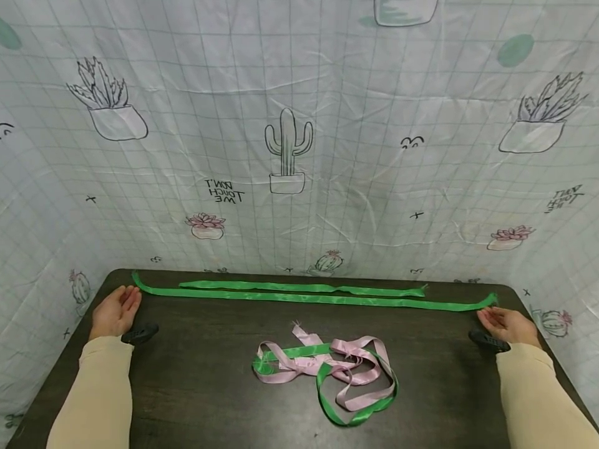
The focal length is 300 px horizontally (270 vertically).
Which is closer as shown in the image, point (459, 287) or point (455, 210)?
point (455, 210)

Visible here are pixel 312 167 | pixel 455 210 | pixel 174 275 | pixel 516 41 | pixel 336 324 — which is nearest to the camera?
pixel 516 41

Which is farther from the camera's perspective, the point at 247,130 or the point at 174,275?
the point at 174,275

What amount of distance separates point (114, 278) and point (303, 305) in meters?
0.461

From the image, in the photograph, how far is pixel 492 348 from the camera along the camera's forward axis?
0.527 m

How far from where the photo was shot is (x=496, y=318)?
654 millimetres

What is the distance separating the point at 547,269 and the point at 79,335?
965 mm

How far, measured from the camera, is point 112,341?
489 millimetres

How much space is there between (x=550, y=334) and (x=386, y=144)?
571 millimetres

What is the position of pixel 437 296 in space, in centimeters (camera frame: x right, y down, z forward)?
(31.6, 18.2, 70.3)

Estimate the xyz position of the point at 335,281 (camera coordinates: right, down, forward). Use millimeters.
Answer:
(87, 154, 737)

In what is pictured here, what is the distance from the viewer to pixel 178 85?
0.384 metres

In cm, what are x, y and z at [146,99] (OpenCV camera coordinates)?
(-21.0, -19.0, 40.2)

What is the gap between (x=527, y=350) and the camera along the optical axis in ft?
1.628

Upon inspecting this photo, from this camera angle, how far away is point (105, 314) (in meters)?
0.552

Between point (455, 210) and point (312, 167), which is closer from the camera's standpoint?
point (312, 167)

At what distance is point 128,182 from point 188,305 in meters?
0.319

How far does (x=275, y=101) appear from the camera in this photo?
40.1cm

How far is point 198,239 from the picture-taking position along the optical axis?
24.69 inches

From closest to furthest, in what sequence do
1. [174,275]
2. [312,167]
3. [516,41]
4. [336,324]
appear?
[516,41]
[312,167]
[336,324]
[174,275]

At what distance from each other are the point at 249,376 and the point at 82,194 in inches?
19.05

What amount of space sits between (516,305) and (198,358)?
708mm

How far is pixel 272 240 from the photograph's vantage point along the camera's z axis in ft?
2.032
